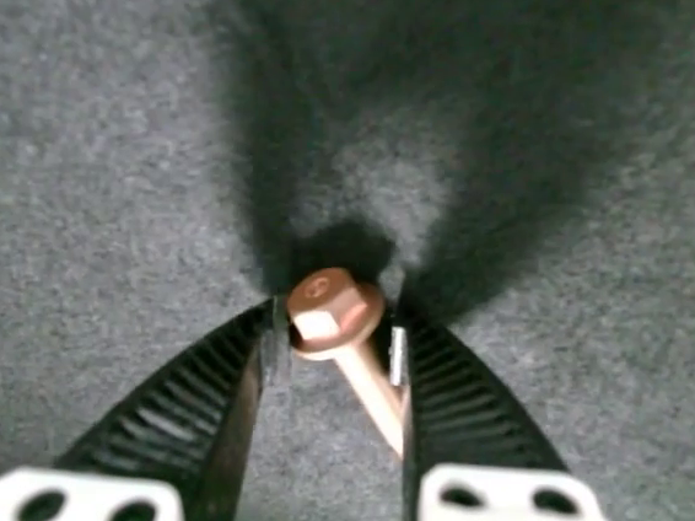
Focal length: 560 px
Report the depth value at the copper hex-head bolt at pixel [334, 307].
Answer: That's 112 mm.
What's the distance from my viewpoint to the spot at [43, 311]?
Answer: Around 138 mm.
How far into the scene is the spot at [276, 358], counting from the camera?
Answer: Approximately 122 mm.
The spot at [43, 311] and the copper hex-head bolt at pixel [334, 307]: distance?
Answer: Estimated: 79 mm.
